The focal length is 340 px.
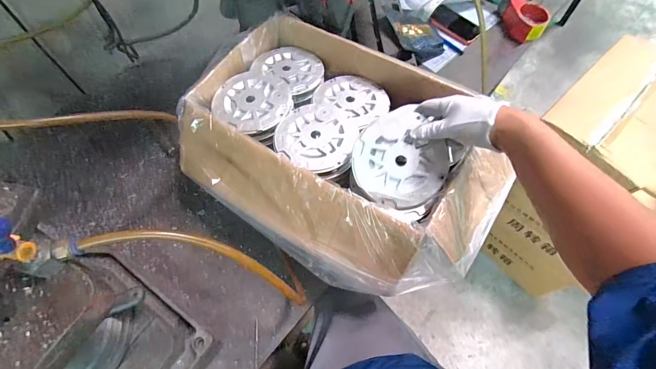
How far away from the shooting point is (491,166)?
1.756 feet

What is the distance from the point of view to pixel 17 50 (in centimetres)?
80.7

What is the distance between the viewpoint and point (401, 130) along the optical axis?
48.7 cm

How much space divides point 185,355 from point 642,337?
0.572m

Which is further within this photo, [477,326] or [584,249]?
[477,326]

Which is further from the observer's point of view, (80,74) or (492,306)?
(492,306)

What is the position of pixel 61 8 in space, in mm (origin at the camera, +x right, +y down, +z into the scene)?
(-650, -430, 832)

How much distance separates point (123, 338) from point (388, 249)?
1.383ft

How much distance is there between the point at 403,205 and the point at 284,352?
2.409 ft

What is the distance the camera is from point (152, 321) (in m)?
0.551

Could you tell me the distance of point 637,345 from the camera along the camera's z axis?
237mm

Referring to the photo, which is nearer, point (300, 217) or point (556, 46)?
point (300, 217)

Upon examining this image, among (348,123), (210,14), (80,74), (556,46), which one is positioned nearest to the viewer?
(348,123)

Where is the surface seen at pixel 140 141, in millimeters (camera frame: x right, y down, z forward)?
(-427, -99, 778)

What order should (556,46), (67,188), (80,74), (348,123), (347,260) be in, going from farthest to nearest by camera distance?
(556,46) > (80,74) > (67,188) > (348,123) > (347,260)

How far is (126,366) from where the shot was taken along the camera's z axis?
510 mm

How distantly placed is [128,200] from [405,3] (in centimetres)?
83.3

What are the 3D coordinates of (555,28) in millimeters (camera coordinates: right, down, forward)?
(1176, -807, 1766)

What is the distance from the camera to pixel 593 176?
351 millimetres

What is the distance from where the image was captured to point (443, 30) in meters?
0.935

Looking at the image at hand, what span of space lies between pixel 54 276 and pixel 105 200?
1.471 ft

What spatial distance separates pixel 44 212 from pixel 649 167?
1.536m

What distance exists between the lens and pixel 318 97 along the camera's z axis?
0.616 m
